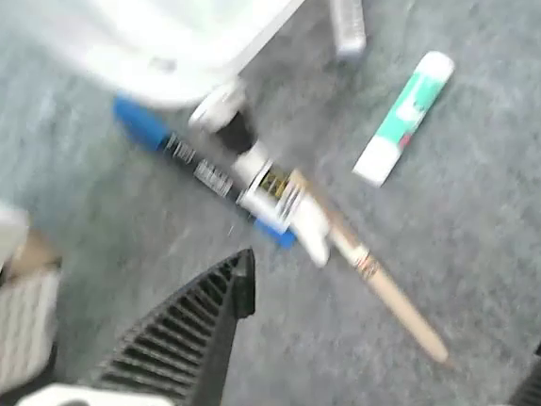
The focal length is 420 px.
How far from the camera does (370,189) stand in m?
0.26

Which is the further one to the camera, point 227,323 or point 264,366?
point 264,366

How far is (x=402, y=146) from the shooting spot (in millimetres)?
261

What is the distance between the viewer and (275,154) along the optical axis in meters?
0.27

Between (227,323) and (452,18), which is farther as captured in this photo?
(452,18)

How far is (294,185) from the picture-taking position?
0.874 feet

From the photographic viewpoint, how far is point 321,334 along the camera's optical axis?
0.850ft

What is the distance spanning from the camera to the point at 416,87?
10.31 inches

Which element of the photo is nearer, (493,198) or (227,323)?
(227,323)

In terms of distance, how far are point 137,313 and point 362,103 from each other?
193 mm

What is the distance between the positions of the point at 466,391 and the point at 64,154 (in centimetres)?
29.0

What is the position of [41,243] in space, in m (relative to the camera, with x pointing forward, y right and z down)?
(0.276, -0.143, 0.025)

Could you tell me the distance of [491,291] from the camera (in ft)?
0.83

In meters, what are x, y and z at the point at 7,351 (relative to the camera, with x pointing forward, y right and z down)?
(0.243, -0.145, 0.082)

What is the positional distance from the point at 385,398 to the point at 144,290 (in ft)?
0.53

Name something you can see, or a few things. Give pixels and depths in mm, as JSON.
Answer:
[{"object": "wooden stick", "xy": [382, 291], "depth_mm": 252}, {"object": "green-and-white tube", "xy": [402, 115], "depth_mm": 261}]

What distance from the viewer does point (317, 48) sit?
0.27 m

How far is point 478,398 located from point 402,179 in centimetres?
13.8
